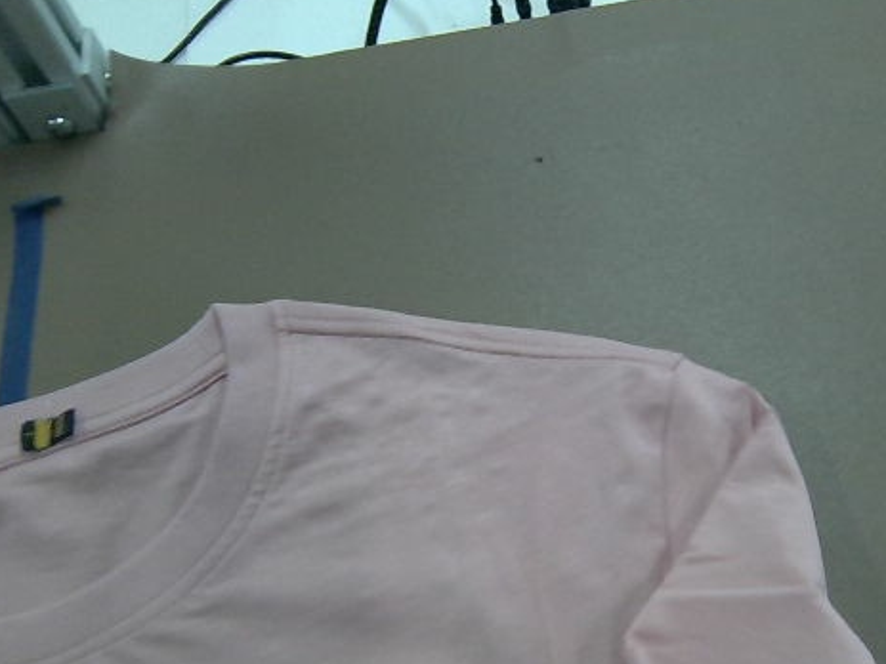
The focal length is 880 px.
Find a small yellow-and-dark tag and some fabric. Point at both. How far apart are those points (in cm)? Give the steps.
Small yellow-and-dark tag: pixel (42, 434), depth ≈ 27.7 cm
Fabric: pixel (369, 605), depth ≈ 24.8 cm
Gap in the image plane ≈ 11.9 cm
Depth gap = 27.7 − 24.8 = 2.9 cm
Total distance = √(gap in the image plane² + depth gap²) = √(11.9² + 2.9²) = 12.2 cm
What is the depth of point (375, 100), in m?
0.345
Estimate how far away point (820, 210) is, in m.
0.309
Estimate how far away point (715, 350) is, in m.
0.283
